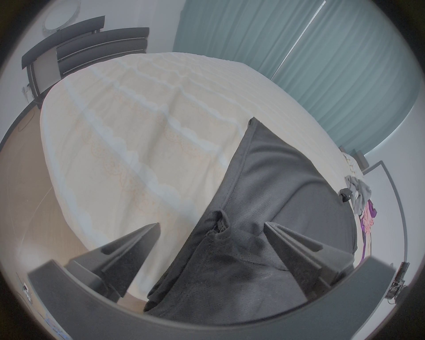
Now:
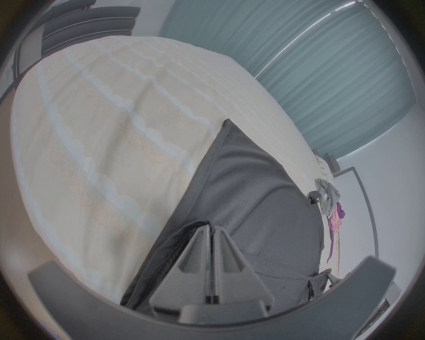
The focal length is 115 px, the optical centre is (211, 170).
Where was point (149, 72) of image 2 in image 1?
[175, 82]
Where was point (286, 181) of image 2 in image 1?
[316, 176]
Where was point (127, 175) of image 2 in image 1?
[167, 166]
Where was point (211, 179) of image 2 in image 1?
[244, 171]
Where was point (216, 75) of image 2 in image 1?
[234, 80]
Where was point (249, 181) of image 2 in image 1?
[280, 175]
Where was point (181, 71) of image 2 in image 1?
[203, 79]
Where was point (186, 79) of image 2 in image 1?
[208, 86]
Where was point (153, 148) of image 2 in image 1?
[189, 144]
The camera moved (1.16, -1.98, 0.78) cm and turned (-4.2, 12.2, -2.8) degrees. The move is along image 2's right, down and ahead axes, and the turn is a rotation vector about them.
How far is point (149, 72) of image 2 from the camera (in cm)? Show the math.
In image 1: (175, 82)
Lens distortion: too large to triangulate
Estimated depth ≈ 16.3 cm
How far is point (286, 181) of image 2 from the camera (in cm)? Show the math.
In image 1: (316, 176)
Lens distortion: too large to triangulate
Estimated depth ≈ 26.5 cm
